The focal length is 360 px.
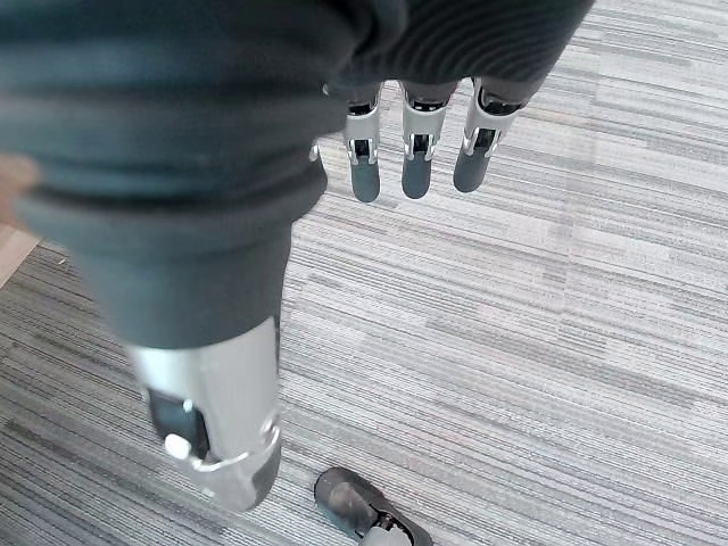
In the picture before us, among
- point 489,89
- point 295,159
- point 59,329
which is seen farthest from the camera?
point 59,329

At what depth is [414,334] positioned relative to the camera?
544 millimetres

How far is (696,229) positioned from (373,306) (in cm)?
52.5

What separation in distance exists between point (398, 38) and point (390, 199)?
0.601 metres

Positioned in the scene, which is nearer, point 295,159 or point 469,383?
point 295,159

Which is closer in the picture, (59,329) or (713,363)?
(713,363)

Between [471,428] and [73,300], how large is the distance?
670mm

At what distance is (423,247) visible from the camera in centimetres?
60.2

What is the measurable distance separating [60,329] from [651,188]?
39.95 inches

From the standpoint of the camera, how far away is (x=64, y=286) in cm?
63.1

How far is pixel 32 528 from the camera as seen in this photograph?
1.591ft

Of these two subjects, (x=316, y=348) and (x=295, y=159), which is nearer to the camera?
(x=295, y=159)

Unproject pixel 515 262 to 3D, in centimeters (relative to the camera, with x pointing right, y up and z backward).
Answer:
(27.0, 4.5, -57.5)

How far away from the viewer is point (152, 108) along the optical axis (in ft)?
0.129

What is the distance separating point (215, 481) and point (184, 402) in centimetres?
2.0

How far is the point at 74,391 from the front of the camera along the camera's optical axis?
55.3 centimetres

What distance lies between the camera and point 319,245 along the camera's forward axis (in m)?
0.623

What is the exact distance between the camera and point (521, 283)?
1.833 ft

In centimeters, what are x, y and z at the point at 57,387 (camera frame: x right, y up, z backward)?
(-44.8, -15.0, -55.8)

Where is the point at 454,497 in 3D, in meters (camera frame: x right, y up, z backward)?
(0.137, -0.263, -0.458)

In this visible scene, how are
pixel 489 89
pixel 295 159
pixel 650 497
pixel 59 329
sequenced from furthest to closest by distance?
1. pixel 59 329
2. pixel 650 497
3. pixel 489 89
4. pixel 295 159

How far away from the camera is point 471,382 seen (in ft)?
1.669

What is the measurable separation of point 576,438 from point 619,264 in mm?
276
